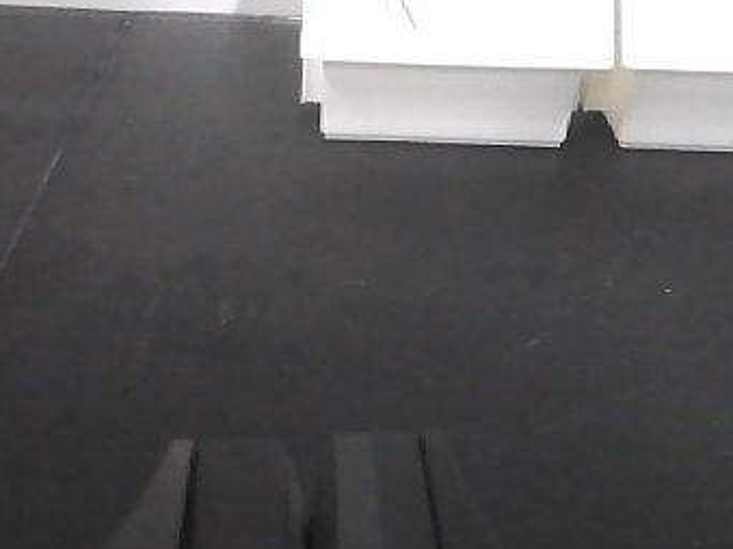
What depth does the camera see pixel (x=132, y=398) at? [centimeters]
Approx. 37.6cm
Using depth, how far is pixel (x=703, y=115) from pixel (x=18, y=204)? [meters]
Approx. 0.344m
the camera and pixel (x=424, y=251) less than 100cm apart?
Yep
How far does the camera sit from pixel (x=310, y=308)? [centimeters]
Approx. 42.9cm
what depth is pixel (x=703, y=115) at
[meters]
Approx. 0.558m
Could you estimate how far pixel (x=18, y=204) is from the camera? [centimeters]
Approx. 49.0cm
